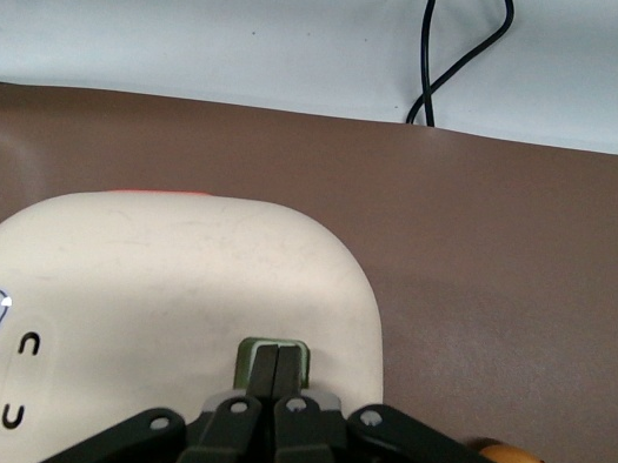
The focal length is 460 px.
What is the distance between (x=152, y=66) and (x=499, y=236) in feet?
1.139

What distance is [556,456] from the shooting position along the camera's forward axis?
0.314 metres

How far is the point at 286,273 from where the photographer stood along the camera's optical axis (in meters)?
0.171

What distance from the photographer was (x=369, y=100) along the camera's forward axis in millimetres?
398

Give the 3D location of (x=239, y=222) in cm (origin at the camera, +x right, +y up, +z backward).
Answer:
(-2.7, 0.4, -18.0)

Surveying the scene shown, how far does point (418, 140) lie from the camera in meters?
0.376

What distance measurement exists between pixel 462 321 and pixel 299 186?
166 millimetres

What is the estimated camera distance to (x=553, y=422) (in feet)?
1.045

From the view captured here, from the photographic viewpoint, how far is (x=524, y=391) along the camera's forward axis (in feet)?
1.066

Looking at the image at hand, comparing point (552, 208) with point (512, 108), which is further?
point (512, 108)

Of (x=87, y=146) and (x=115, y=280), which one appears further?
(x=87, y=146)

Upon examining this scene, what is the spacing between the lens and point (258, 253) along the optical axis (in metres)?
0.174

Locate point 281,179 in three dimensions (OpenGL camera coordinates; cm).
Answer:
(-2.3, 4.4, -38.0)

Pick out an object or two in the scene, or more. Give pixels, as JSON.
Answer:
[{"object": "button", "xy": [246, 360]}]

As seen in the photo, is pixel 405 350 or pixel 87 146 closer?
pixel 405 350

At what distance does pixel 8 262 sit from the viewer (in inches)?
7.10

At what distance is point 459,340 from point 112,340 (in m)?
0.254

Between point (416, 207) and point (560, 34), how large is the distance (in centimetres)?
21.1
